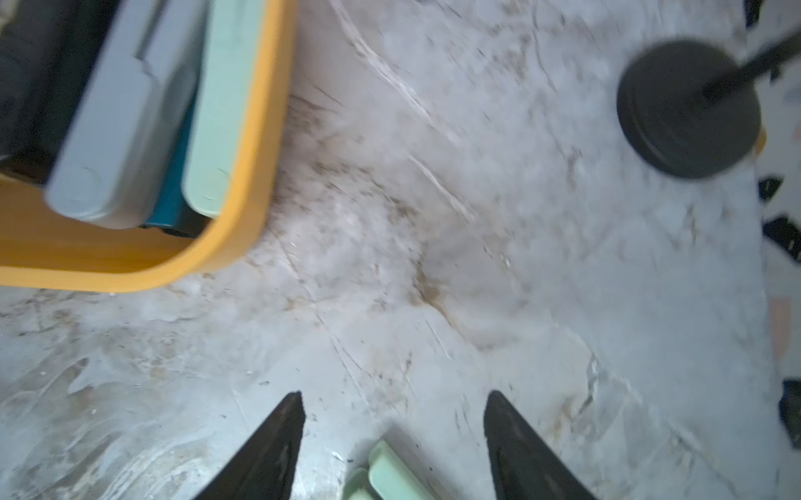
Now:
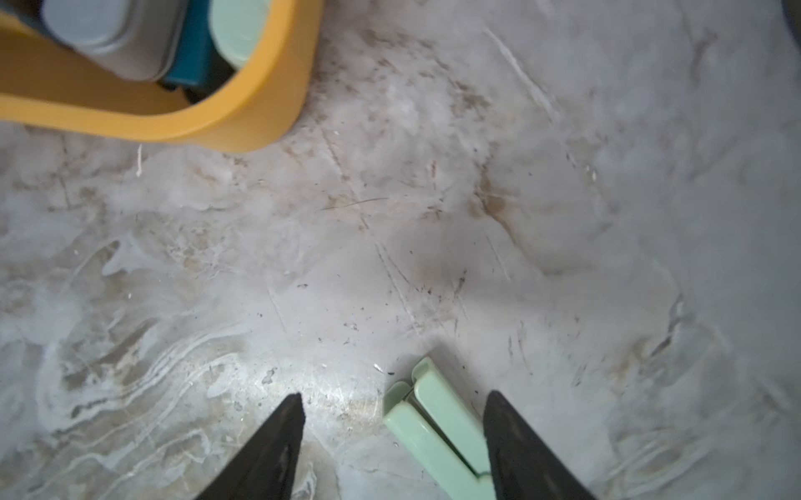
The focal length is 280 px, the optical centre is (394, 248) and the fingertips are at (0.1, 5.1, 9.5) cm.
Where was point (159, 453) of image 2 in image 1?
out of view
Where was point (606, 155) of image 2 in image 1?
[515, 245]
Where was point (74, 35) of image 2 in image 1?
[71, 211]
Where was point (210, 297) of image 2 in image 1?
[175, 404]
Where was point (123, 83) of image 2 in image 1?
[107, 231]
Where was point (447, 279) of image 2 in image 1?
[395, 362]
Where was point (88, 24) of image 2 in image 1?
[83, 202]
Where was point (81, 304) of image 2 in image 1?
[42, 426]
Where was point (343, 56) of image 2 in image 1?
[297, 183]
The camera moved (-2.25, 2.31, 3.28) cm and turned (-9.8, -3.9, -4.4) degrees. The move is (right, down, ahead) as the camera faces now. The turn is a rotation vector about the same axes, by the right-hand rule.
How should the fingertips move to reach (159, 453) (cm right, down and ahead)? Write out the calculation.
Match in image 1: out of view, so can't triangulate
Estimated depth ≈ 17.4 cm
Right of the camera ≈ -14.7 cm
Down from the camera ≈ 11.9 cm
From the fingertips = (right, down, depth) - fingertips = (-14.7, 11.9, 17.4) - (0.1, 5.1, 9.5) = (-14.8, 6.8, 7.9) cm
Between the fingers? no
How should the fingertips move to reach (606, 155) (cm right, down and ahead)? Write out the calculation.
Match in image 1: (515, 245)
Lens distortion: small
Corrected for the turn = (515, 245) rotated by (9.8, 3.9, 4.4) degrees = (542, 206)
Parallax in x = 542 - 606 = -64 px
Pixels from centre = 542 - 394 = 148 px
Depth = (focal length * move right - pixels from centre * move ahead) / parallax = (280 * (-2.25) - 148 * 3.28) / (-64) = (-630 - 485.44) / (-64) = -1115.44 / (-64) = 17.4 cm
Right of the camera ≈ 13.2 cm
Down from the camera ≈ -5.4 cm
From the fingertips = (right, down, depth) - fingertips = (13.2, -5.4, 17.4) - (0.1, 5.1, 9.5) = (13.1, -10.5, 7.9) cm
Between the fingers? no
